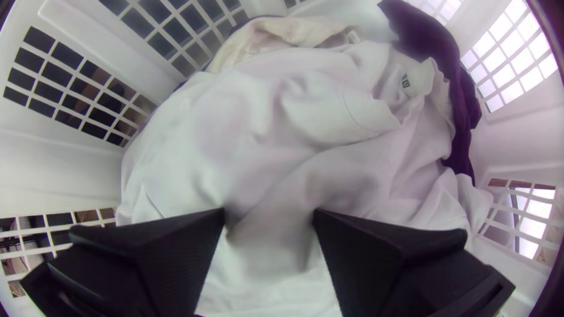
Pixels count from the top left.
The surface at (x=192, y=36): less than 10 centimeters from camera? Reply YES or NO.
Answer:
NO
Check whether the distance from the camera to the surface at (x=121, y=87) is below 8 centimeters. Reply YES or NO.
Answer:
NO
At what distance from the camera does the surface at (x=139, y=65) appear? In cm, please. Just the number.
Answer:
15.8
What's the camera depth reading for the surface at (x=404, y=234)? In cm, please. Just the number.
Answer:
4.9
